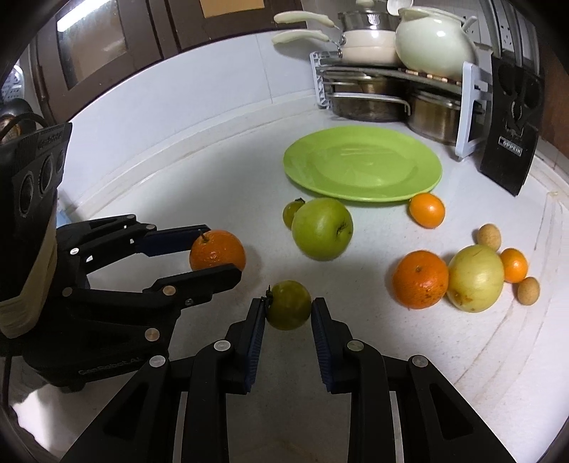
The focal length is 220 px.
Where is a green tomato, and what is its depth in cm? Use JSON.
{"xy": [289, 305], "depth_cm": 11.4}
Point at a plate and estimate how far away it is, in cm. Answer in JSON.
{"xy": [363, 166], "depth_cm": 27.1}
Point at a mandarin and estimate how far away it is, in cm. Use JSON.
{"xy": [218, 251], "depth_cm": 13.7}
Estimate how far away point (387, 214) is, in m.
0.211
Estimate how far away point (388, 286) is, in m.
0.159
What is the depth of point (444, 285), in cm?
11.7
